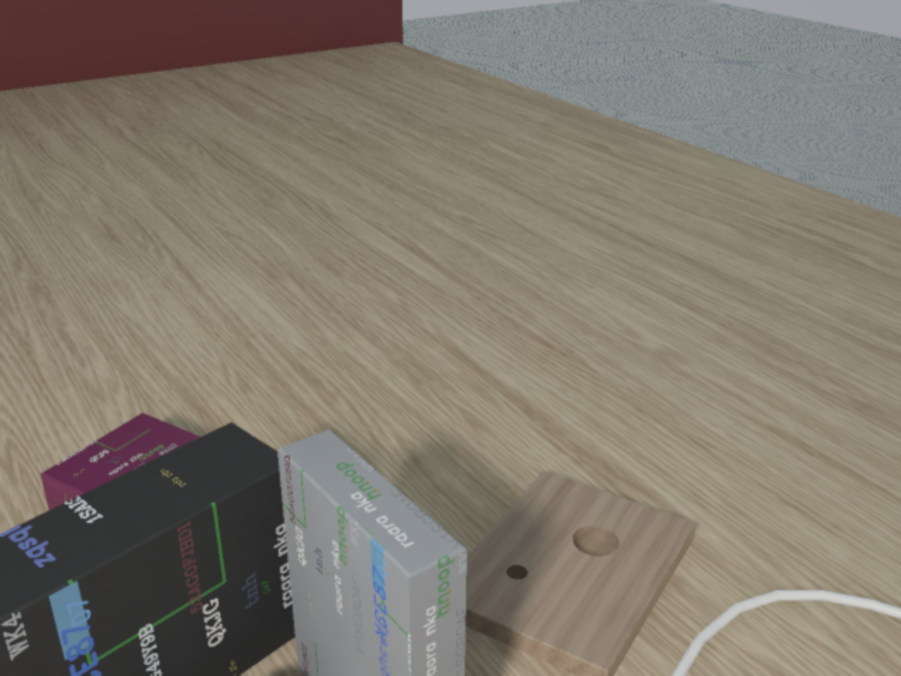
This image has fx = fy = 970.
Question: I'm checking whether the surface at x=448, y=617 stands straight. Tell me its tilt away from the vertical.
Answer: 0 degrees

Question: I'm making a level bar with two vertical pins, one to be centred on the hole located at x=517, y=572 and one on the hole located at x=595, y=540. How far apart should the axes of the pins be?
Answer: 4 centimeters

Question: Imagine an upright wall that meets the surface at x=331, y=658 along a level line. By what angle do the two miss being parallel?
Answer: 0 degrees

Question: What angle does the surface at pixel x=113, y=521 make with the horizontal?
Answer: 0 degrees

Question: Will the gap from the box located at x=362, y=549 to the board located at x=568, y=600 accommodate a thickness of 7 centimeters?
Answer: No

